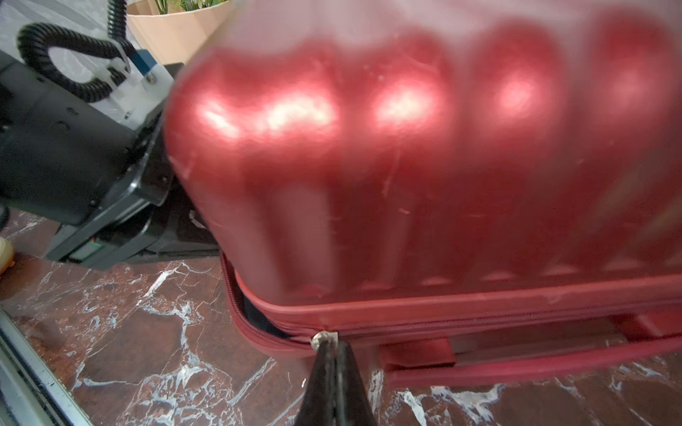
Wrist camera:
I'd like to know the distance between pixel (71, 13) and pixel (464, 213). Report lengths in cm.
They're about 59.3 cm apart.
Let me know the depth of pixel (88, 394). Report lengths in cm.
It's roughly 23.0 cm from the lens.
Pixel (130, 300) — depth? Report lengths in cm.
That's 28.7 cm.
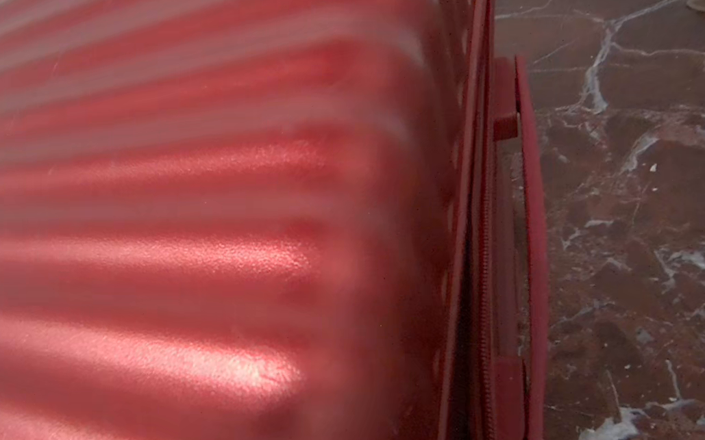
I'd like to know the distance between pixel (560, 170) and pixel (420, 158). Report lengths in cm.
They're about 26.6 cm apart.
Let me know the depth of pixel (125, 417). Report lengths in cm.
It's roughly 11.6 cm from the lens.
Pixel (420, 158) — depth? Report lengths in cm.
That's 14.2 cm.
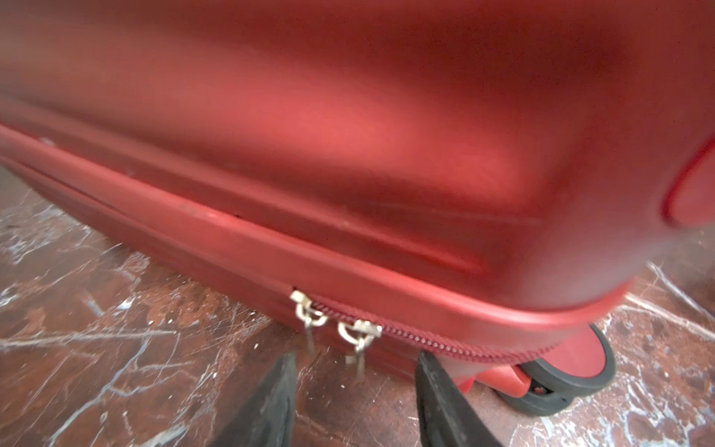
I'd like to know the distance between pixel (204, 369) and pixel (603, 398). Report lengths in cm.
They're about 27.4 cm apart.
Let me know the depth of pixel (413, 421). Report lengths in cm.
It's roughly 15.9 cm from the lens.
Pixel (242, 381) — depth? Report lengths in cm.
That's 17.5 cm.
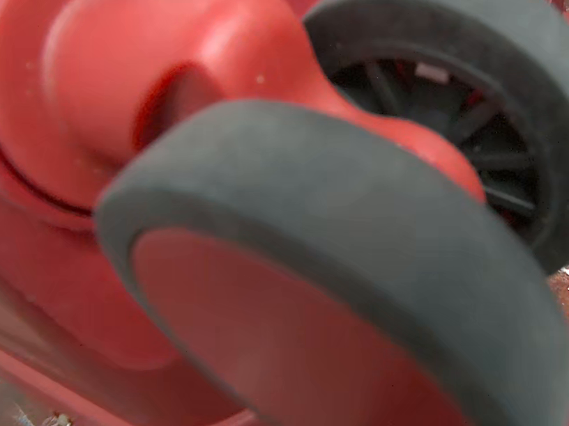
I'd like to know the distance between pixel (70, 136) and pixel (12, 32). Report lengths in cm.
They're about 1.5 cm apart.
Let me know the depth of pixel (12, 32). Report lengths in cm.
It's roughly 7.4 cm from the lens.
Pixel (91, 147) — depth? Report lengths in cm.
That's 7.6 cm.
